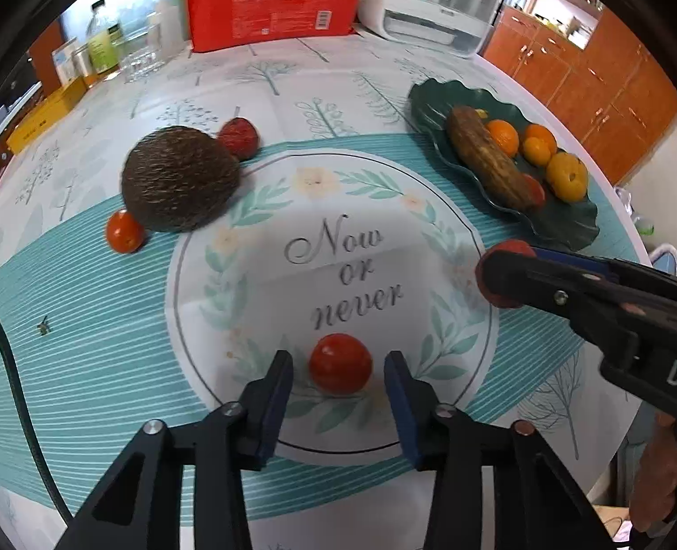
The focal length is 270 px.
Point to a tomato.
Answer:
(340, 363)

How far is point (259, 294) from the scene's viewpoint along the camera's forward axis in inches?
5.46

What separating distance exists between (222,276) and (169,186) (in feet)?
0.19

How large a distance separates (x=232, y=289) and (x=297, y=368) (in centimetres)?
5.4

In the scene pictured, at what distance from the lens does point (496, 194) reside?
0.547 ft

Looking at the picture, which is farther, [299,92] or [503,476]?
[299,92]

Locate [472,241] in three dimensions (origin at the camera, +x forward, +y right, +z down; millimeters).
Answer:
(174, 94, -24)

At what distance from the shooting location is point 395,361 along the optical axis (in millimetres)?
102

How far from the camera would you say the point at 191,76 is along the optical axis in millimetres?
245

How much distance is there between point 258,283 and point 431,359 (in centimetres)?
10.2

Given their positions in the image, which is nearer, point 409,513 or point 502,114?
point 409,513

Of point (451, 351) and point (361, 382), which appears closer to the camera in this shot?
point (361, 382)

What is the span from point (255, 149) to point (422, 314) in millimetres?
158

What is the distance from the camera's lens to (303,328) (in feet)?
0.44

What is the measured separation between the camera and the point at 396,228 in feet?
0.55

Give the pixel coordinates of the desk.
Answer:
[93, 335]

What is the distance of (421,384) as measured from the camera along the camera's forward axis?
8.6 cm

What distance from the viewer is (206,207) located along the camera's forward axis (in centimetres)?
13.3

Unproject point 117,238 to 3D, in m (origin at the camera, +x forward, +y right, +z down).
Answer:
(0.120, -0.129, -0.024)
